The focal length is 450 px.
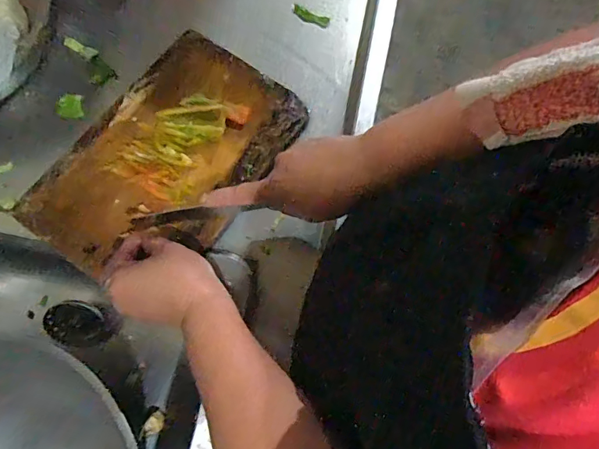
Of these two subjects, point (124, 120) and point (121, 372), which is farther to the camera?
point (121, 372)

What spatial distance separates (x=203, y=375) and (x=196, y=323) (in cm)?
4.7

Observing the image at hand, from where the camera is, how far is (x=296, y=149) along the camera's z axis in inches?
16.29

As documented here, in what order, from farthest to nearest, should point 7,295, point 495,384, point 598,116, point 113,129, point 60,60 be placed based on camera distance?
point 7,295
point 60,60
point 113,129
point 598,116
point 495,384

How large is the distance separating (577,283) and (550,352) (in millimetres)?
31

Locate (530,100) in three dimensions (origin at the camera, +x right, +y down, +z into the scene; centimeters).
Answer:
(12.0, -6.4, 23.0)

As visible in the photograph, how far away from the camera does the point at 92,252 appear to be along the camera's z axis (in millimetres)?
492

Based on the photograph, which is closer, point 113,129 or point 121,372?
point 113,129

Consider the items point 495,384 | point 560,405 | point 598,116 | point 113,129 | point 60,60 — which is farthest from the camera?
point 60,60

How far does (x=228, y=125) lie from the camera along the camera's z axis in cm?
53.4

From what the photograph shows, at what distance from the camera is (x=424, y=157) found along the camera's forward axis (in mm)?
379

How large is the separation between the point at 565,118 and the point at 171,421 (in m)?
0.614

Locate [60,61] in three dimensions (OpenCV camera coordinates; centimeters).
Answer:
(-29.7, -20.1, 58.2)

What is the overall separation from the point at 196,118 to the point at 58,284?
0.343 meters

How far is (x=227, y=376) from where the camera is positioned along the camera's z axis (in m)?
0.366

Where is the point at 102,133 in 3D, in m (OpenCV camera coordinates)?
(-0.226, -0.104, 0.530)

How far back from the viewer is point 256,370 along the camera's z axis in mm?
368

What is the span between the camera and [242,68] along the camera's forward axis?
0.556 m

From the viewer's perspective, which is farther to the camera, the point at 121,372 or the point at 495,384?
the point at 121,372

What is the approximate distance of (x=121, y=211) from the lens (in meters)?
0.506

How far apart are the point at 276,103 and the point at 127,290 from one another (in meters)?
0.279

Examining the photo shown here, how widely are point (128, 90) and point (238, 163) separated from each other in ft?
0.535

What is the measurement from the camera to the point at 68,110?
0.560 m
